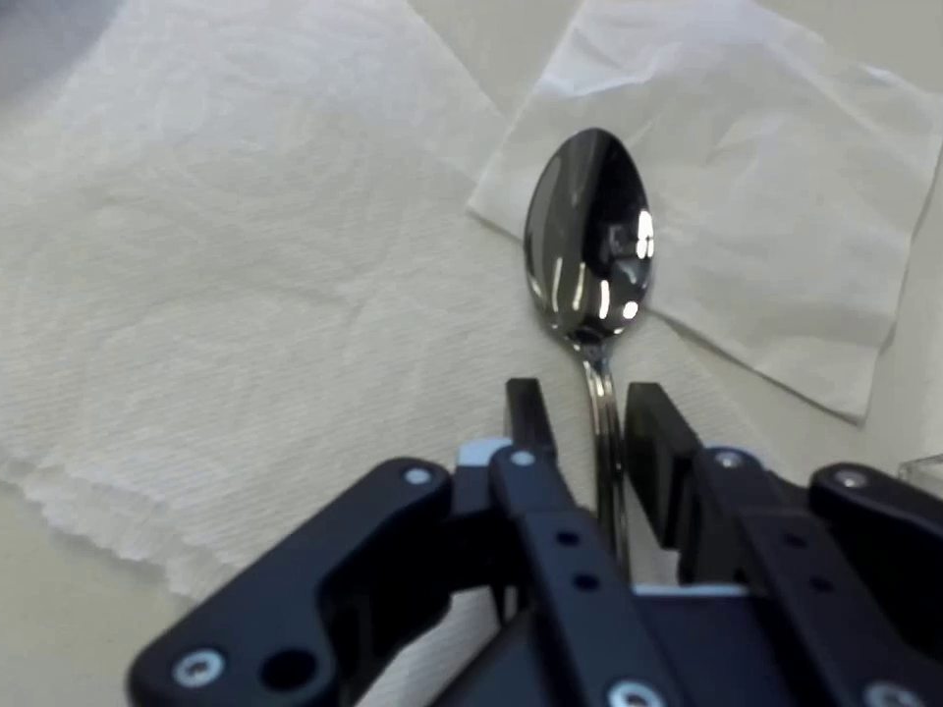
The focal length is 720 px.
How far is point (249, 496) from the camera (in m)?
0.162
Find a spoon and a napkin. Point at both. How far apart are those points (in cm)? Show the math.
Spoon: at (589, 222), depth: about 18.6 cm
Napkin: at (782, 138), depth: about 22.1 cm
Gap in the image plane: about 7.3 cm
Depth gap = 22.1 - 18.6 = 3.5 cm
Distance = sqrt(gap in the image plane^2 + depth gap^2) = sqrt(7.3^2 + 3.5^2) = 8.1 cm
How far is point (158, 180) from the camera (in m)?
0.179
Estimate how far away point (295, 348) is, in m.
0.174
